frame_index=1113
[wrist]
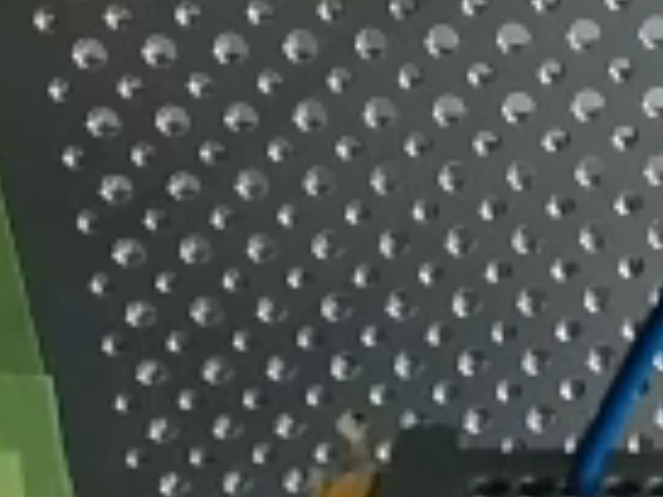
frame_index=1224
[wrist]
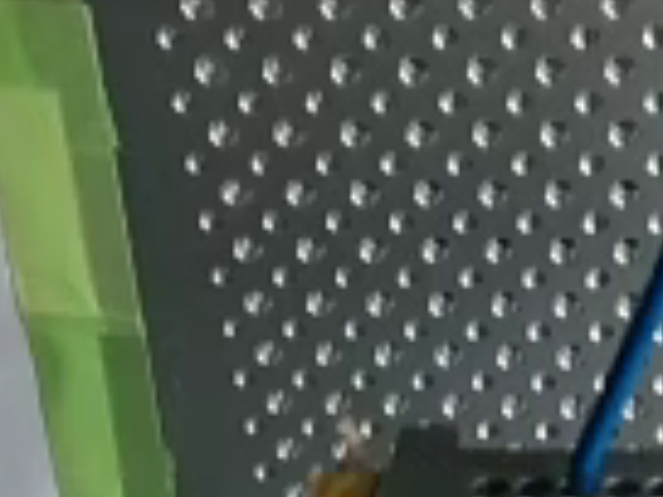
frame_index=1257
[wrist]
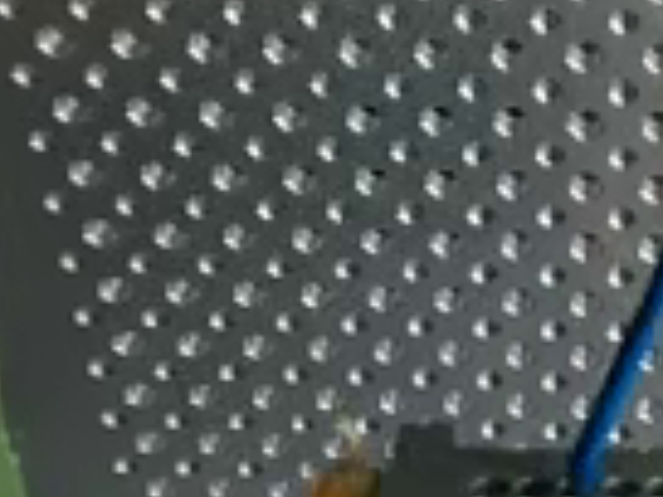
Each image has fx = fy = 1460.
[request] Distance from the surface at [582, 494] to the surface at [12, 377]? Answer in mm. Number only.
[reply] 381
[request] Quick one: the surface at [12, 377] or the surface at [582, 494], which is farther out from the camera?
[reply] surface at [12, 377]
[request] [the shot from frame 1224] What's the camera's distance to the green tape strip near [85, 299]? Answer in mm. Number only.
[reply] 498
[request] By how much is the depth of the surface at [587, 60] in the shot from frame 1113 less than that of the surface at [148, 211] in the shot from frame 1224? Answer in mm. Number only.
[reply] 67
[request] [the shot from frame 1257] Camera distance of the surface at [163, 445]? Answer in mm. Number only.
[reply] 489
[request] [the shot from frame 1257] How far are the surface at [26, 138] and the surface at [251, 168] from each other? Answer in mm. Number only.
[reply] 62
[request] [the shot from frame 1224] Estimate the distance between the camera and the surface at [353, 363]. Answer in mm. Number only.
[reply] 486
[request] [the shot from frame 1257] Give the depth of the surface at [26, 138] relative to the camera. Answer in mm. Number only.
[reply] 431
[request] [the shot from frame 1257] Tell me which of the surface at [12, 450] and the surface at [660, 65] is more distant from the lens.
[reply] surface at [12, 450]
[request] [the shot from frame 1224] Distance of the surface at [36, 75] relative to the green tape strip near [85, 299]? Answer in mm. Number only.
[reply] 78
